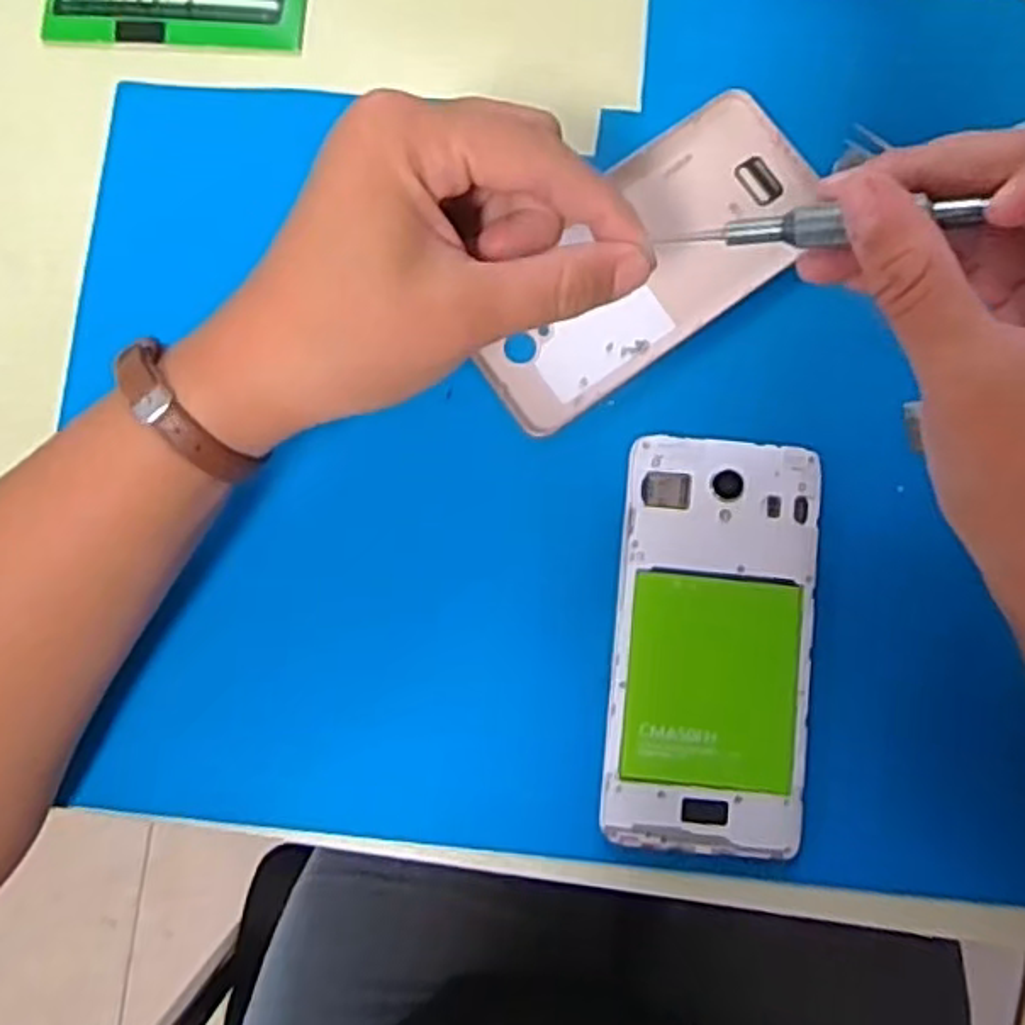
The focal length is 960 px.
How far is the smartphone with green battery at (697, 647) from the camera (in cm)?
34.0
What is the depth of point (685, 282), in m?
0.360
